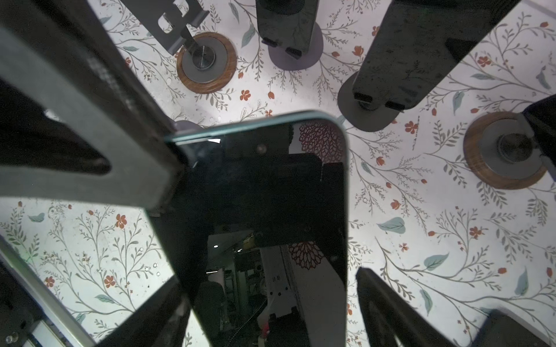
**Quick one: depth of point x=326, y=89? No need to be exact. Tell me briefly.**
The depth is 28 cm.

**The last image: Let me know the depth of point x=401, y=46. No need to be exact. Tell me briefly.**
It's 16 cm away.

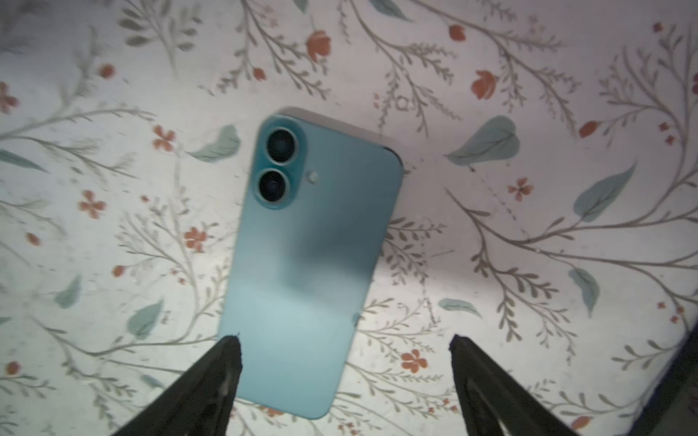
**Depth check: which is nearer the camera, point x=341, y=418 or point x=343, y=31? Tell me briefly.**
Point x=343, y=31 is closer to the camera.

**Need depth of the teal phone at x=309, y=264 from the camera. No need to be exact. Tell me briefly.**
I'd say 13 cm.

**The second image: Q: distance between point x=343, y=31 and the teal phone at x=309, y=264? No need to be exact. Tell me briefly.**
I'd say 11 cm.

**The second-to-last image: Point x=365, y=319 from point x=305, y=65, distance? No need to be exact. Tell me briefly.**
The distance is about 29 cm.

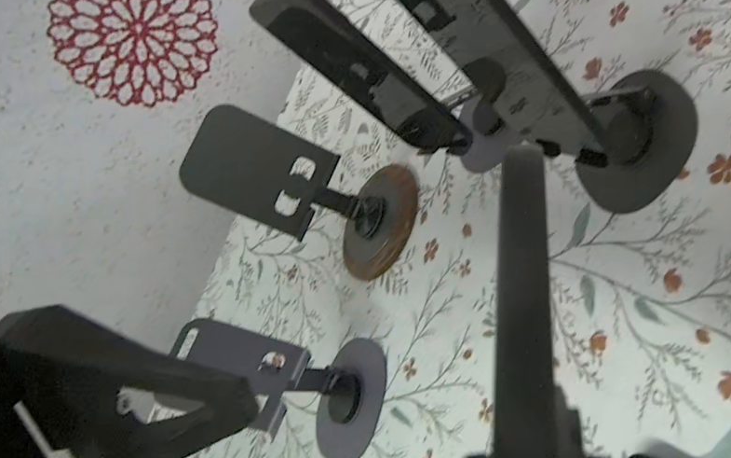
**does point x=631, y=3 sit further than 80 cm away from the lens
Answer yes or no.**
No

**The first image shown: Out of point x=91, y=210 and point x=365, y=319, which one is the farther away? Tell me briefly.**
Point x=91, y=210.

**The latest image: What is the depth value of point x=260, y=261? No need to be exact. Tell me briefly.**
Close to 72 cm.

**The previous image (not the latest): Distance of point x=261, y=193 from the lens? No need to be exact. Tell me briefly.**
Somewhere near 12 cm.

